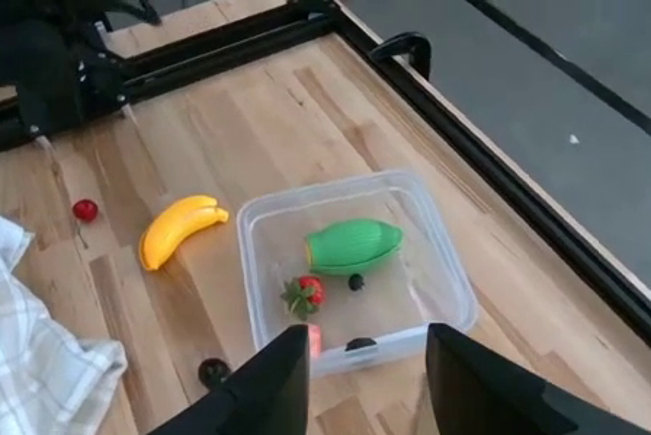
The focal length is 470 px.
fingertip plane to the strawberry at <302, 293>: 276 millimetres
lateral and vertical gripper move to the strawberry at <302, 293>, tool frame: 33 millimetres left, then 112 millimetres down
